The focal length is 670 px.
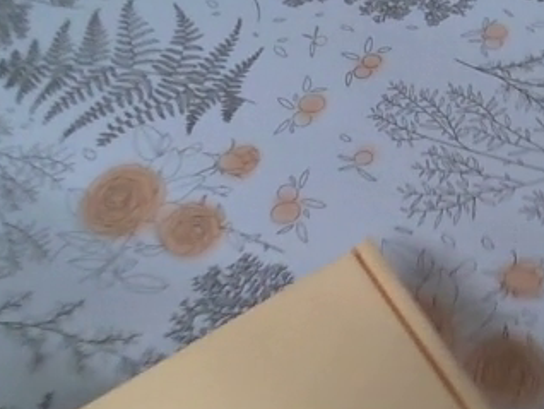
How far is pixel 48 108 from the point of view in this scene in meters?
0.369

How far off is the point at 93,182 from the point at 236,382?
0.156 meters

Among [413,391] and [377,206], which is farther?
[377,206]

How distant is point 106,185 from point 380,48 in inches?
5.78

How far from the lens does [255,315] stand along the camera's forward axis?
0.221m

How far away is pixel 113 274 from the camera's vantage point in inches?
11.76

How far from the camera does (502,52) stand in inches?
12.25

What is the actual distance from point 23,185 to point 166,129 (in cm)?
7.4

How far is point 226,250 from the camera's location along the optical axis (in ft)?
0.951

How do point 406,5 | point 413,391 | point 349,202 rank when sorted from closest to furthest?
point 413,391 < point 349,202 < point 406,5

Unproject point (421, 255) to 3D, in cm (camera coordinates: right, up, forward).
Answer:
(6.0, -2.1, 26.3)

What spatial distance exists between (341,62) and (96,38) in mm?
143

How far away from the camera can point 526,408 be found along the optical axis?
218 millimetres

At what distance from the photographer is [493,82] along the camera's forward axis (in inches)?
11.90

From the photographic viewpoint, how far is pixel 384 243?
0.270 meters

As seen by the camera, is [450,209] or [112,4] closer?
[450,209]

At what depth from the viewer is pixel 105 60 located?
37.9cm

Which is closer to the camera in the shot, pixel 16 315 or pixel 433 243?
pixel 433 243

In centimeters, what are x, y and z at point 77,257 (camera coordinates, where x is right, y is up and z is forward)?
(-8.4, -2.4, 30.9)

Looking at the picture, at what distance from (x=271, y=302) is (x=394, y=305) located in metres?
0.041

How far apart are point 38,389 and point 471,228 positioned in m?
0.185

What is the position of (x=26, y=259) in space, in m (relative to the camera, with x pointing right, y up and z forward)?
(-0.109, -0.025, 0.316)

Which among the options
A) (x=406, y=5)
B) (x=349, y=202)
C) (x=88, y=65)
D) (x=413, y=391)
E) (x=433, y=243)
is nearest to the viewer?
(x=413, y=391)
